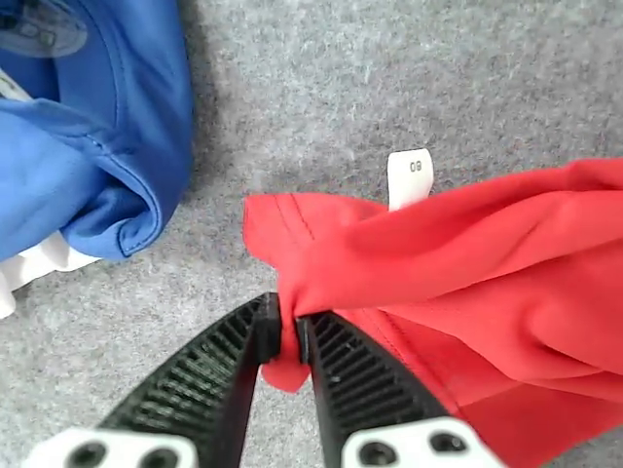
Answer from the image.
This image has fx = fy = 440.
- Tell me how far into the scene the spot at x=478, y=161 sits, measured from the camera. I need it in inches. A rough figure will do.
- 7in
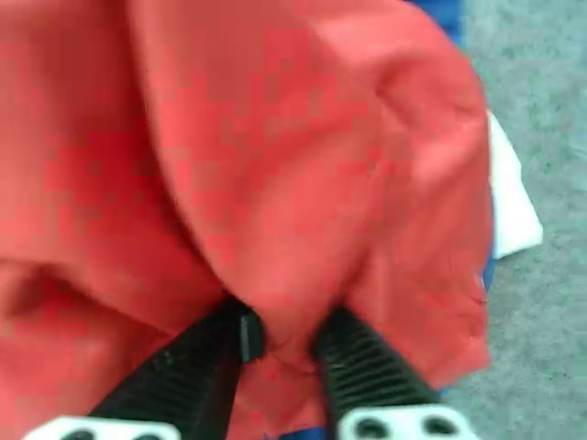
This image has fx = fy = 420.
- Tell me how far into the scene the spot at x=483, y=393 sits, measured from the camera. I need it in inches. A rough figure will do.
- 8in
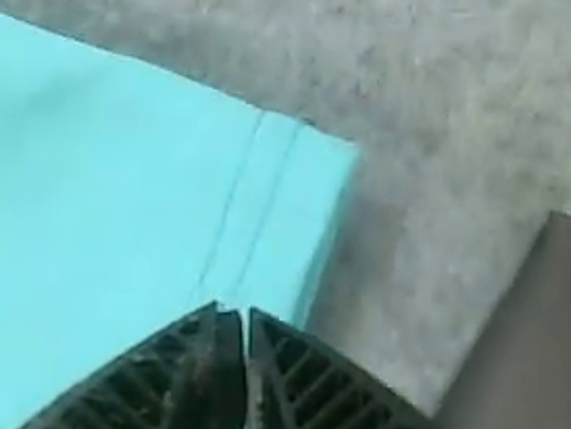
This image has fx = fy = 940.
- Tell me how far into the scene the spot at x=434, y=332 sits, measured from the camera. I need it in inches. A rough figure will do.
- 8in
